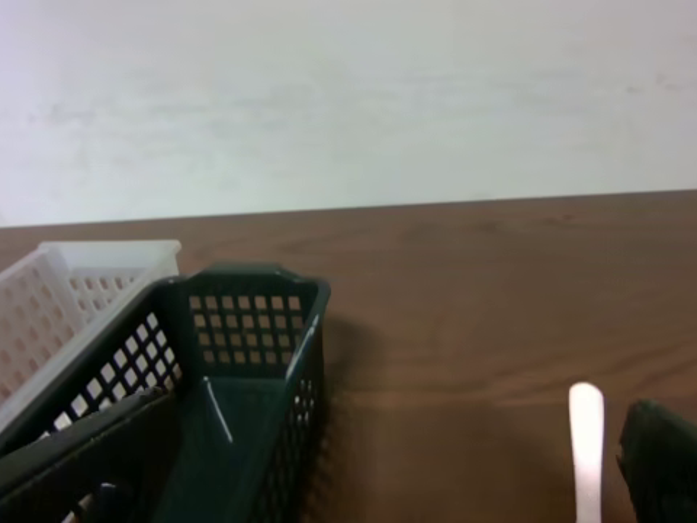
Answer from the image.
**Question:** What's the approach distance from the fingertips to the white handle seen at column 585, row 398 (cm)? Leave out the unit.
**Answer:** 18

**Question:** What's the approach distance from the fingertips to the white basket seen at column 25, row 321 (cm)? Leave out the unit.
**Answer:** 23

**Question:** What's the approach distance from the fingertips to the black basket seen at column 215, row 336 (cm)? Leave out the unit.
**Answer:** 21

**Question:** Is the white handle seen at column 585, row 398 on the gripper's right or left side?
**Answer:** right

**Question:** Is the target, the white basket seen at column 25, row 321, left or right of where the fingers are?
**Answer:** left

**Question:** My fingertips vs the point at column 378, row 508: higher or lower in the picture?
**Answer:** higher

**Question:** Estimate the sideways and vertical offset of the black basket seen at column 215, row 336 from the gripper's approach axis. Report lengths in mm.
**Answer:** left by 131; down by 119

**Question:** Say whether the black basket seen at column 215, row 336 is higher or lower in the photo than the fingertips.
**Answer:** higher

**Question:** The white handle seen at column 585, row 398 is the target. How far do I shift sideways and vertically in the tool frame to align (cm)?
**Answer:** right by 13; down by 15

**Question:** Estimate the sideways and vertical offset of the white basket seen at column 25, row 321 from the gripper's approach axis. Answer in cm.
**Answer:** left by 28; down by 12

